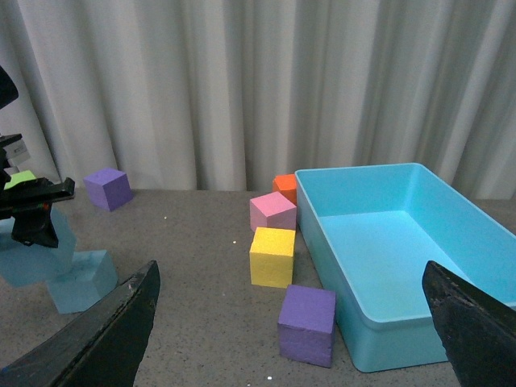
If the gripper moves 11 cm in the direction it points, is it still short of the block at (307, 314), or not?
yes
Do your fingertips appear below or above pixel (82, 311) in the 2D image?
The fingertips appear above pixel (82, 311) in the 2D image.
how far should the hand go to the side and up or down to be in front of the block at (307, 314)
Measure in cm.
4.5 cm to the right and 21.6 cm down in the tool frame.
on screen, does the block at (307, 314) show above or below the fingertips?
In the frame, the block at (307, 314) is below the fingertips.
